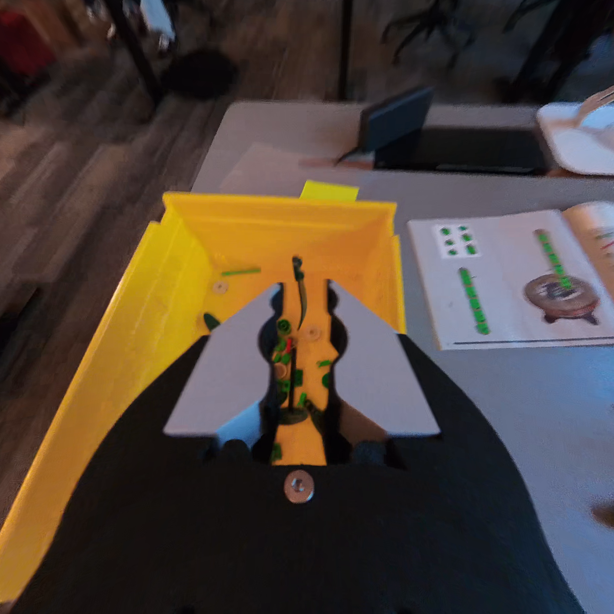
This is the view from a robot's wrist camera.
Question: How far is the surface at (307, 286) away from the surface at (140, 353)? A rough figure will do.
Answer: 7 in

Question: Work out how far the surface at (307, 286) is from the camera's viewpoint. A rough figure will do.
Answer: 12 in

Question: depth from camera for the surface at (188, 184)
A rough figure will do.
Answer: 57 in

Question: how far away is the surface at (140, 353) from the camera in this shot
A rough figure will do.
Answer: 9 in

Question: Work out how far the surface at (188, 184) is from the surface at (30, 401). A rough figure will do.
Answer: 47 in

